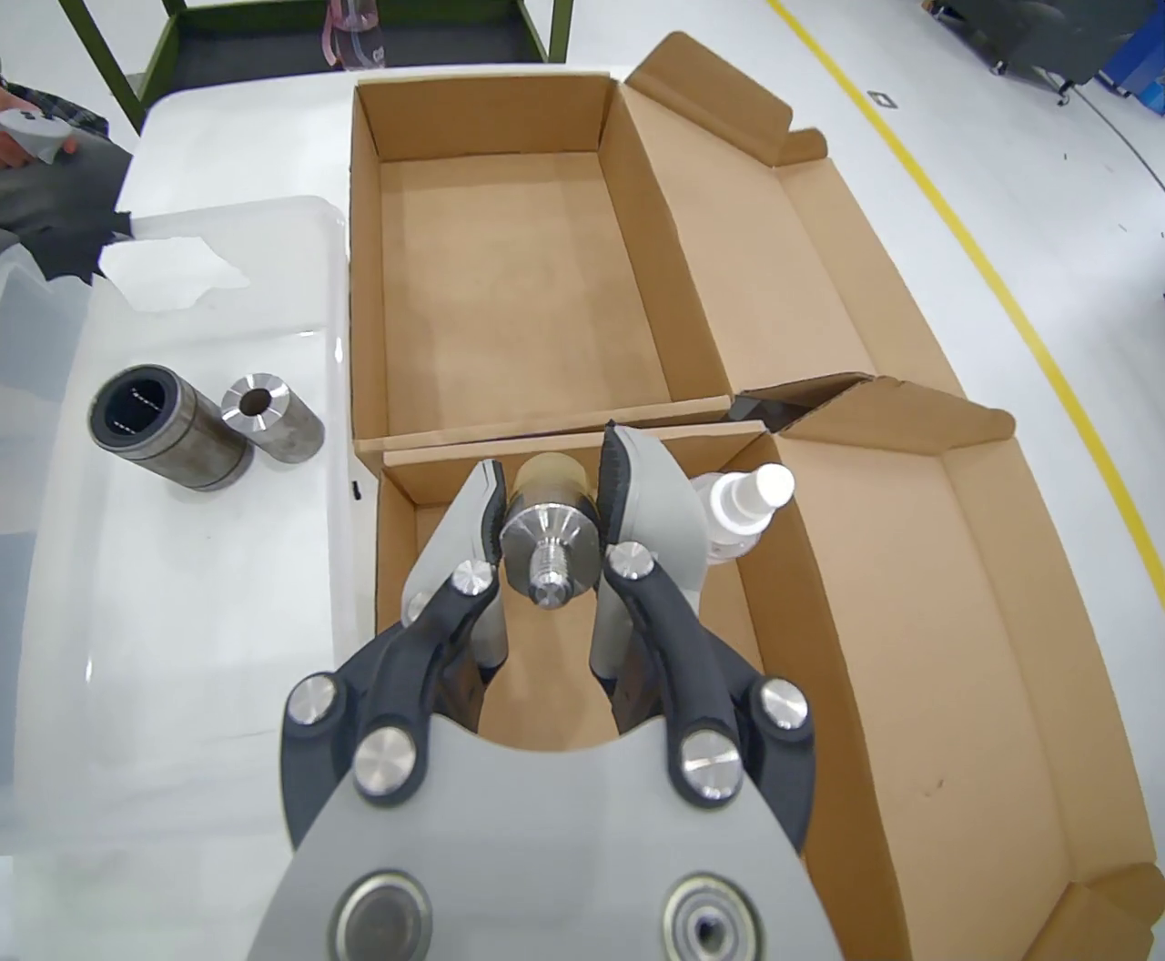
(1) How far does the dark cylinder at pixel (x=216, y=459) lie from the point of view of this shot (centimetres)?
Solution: 25.1 cm
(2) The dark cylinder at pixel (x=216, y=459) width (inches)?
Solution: 2.0 in
